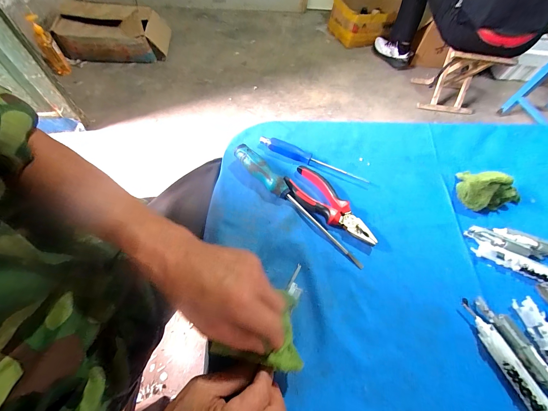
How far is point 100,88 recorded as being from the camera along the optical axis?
1.38 m

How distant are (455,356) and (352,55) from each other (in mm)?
1773

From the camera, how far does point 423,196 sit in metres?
0.41

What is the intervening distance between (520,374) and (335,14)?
6.717ft

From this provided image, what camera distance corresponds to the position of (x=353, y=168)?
425mm

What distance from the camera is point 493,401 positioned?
0.28m

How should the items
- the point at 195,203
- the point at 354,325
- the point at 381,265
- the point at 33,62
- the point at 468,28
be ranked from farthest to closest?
the point at 468,28 > the point at 33,62 > the point at 195,203 > the point at 381,265 > the point at 354,325

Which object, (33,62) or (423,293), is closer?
(423,293)

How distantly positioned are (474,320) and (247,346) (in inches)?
11.17

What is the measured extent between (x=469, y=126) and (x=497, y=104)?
141.8cm

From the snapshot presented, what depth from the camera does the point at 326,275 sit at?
33.2 cm

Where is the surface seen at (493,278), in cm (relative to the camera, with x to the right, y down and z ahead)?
(30.6, 10.2, 35.1)

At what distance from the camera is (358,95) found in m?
1.50

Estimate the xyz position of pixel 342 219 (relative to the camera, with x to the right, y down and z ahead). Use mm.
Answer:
(98, 20, 361)

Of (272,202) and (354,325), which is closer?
(354,325)

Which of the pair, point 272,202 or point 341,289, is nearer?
point 341,289

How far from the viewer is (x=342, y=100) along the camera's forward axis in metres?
1.46

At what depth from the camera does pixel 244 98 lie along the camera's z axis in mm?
1412

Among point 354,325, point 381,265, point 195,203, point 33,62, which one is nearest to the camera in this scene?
point 354,325

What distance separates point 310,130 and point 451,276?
0.32m

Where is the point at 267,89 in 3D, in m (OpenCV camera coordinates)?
(-0.039, -0.667, 1.448)

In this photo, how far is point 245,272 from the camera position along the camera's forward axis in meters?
0.23

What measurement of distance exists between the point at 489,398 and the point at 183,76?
1.69 metres
